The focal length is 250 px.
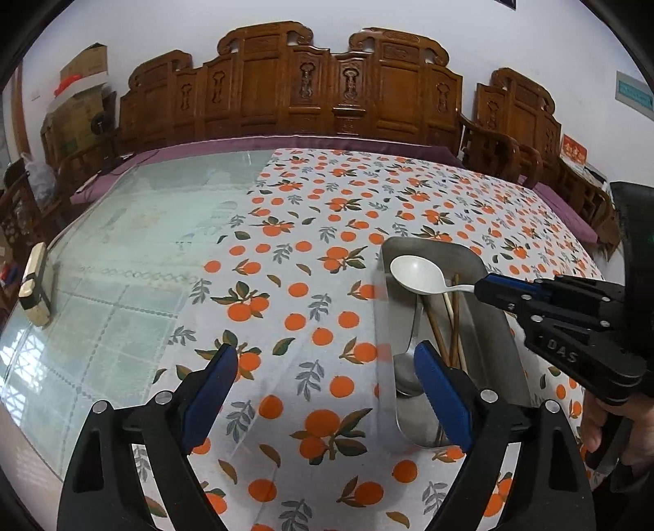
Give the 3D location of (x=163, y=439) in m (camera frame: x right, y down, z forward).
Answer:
(-0.047, 0.047, 0.050)

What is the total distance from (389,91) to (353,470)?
1.392 m

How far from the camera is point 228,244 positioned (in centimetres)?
32.5

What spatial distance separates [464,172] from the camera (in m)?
0.595

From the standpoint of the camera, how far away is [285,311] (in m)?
0.256

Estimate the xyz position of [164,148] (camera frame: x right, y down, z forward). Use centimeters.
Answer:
(-97.1, -77.4, 112.3)

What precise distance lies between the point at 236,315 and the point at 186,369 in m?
0.078

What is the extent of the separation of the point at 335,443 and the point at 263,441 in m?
0.058

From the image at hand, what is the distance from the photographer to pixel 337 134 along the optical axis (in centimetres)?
111.3

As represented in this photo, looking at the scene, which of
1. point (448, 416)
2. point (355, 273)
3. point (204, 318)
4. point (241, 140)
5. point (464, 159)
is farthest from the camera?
point (241, 140)

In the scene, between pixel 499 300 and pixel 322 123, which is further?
pixel 322 123

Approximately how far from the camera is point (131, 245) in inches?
13.12

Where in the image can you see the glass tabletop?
(143,245)

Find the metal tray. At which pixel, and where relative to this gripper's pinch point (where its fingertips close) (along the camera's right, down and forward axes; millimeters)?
[491, 335], offset (168, 24, 81)

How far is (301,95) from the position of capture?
1.015m

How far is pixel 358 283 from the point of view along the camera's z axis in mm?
286

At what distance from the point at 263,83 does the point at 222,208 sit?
1065 mm

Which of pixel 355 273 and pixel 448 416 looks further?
pixel 355 273

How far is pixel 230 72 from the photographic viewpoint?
3.049ft
